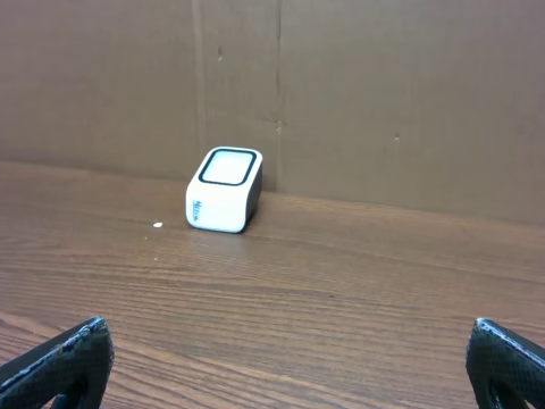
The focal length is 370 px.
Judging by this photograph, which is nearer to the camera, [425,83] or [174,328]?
[174,328]

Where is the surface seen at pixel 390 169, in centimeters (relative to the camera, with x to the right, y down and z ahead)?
(19.2, -5.6, 59.2)

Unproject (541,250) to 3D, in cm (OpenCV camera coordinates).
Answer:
(37.0, 6.3, 48.8)

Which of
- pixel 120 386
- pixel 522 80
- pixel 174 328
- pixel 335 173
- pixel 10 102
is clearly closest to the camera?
pixel 120 386

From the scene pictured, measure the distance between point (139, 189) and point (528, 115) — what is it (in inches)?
24.91

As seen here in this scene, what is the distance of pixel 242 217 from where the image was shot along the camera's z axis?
1.684 feet

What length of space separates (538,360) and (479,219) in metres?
0.577

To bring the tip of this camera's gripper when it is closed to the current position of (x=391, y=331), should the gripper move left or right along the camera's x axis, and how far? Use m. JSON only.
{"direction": "right", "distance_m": 0.112}

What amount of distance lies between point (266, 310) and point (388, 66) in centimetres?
39.2

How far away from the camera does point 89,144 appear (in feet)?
2.436

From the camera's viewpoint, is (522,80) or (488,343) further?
(522,80)

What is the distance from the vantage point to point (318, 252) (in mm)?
482

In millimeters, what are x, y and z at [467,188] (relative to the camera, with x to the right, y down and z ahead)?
(308, -26, 568)

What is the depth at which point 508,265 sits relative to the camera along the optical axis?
0.456 meters

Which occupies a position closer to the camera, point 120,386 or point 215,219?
point 120,386

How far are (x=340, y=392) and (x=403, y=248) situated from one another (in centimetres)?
25.2

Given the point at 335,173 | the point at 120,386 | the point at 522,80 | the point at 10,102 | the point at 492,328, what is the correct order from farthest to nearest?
the point at 10,102, the point at 335,173, the point at 522,80, the point at 120,386, the point at 492,328

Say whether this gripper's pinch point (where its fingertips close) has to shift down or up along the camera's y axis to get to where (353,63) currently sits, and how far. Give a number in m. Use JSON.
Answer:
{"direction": "up", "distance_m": 0.247}

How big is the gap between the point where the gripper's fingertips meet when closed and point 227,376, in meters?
0.241

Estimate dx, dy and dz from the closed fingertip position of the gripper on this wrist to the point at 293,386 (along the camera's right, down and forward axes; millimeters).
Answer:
(14, 113, 202)

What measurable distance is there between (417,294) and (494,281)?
10.6cm

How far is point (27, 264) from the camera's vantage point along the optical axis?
0.453m

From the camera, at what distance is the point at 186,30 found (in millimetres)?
600

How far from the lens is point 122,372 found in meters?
0.311

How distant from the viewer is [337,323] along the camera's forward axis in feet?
1.191

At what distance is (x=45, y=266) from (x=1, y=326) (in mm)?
100

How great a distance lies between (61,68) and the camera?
693mm
